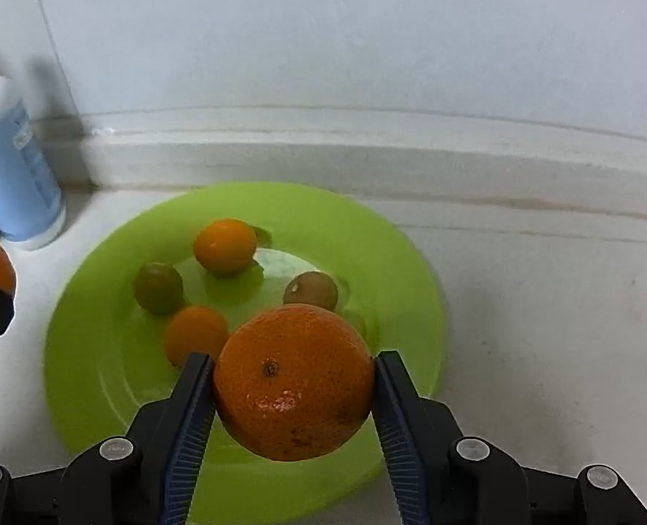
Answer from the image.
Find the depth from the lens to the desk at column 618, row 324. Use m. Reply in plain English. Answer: The distance from the camera to the desk at column 618, row 324 is 0.243 meters.
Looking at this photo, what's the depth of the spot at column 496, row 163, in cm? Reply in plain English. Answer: In camera coordinates, the spot at column 496, row 163 has a depth of 29.3 centimeters.
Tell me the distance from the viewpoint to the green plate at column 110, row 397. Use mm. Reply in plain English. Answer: Relative to the camera, the green plate at column 110, row 397 sits at a depth of 211 millimeters.
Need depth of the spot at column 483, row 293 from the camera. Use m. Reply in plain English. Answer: The distance between the lens and the spot at column 483, row 293 is 0.265 meters.
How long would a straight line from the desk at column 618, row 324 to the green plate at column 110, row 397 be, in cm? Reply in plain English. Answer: The green plate at column 110, row 397 lies at a distance from the desk at column 618, row 324 of about 30.1 centimeters.
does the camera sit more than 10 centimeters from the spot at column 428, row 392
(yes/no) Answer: yes
